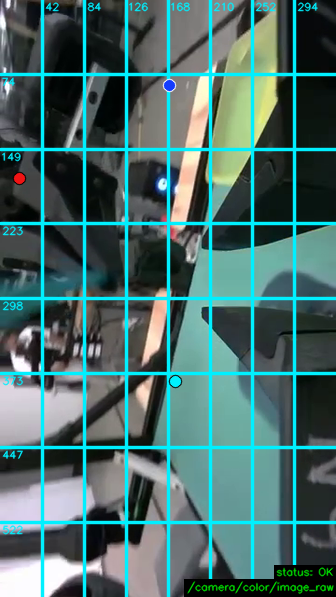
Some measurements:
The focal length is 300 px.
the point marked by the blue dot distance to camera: 2.9m
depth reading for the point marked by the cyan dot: 0.6m
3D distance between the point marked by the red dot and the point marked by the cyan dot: 0.5m
